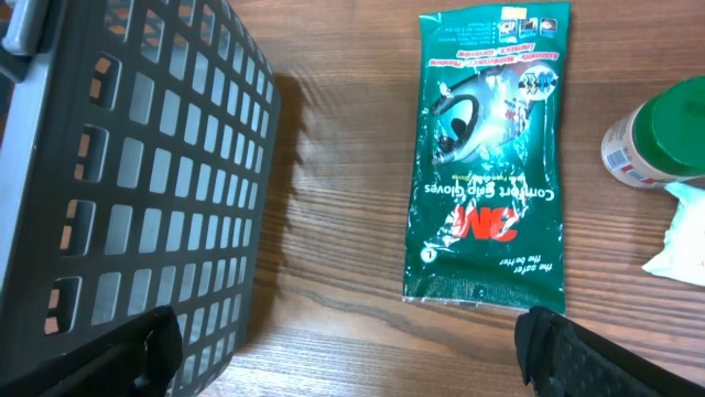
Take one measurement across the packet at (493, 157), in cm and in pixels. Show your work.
Actual span: about 12.6 cm
Opposite edges: (415, 156), (556, 158)
Span in the image = sqrt((556 - 415)^2 + (158 - 156)^2) = 141 px
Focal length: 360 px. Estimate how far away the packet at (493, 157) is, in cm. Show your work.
Depth = focal length * actual span / span in the image = 360 * 12.6 / 141 = 32.2 cm
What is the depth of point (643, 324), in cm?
30.4
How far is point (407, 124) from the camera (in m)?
0.377
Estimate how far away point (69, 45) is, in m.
0.148
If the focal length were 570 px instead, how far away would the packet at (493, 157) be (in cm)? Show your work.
Depth = focal length * actual span / span in the image = 570 * 12.6 / 141 = 50.9 cm
